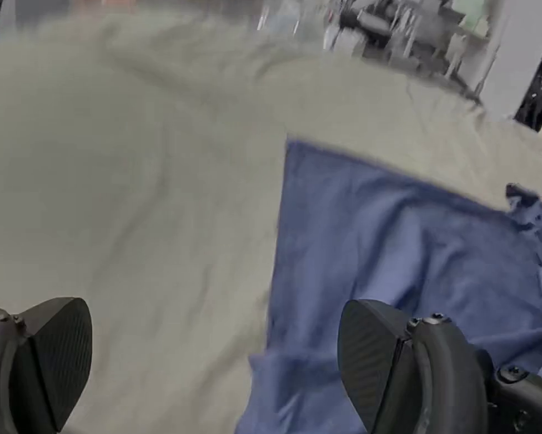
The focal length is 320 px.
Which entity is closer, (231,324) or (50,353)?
(50,353)

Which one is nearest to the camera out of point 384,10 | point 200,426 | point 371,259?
point 200,426

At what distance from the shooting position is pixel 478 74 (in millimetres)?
3043

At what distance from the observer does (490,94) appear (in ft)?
9.074

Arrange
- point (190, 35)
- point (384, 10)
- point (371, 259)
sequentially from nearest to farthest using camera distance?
point (371, 259)
point (190, 35)
point (384, 10)

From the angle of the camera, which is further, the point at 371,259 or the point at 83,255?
the point at 371,259

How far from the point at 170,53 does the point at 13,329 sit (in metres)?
0.742

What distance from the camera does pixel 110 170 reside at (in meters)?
0.348

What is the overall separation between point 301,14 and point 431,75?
93.75 inches

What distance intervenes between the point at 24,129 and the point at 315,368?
48.0 centimetres

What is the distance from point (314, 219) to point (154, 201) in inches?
7.27

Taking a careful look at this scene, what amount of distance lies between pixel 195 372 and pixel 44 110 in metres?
0.445

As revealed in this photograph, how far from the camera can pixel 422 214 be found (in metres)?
0.434

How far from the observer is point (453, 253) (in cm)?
39.4

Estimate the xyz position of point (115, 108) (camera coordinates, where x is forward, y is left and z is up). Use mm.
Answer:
(437, 246, 168)

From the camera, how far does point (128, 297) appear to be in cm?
25.8

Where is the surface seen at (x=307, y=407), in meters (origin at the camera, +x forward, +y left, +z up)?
(0.229, -0.034, -0.153)

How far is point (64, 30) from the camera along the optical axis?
66.4 cm

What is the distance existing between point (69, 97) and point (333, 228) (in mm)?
467

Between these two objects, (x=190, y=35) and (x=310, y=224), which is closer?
(x=310, y=224)

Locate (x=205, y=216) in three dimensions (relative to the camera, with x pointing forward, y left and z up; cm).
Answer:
(34.1, 7.1, 0.0)

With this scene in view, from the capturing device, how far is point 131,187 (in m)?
0.340

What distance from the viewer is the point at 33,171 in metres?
0.311
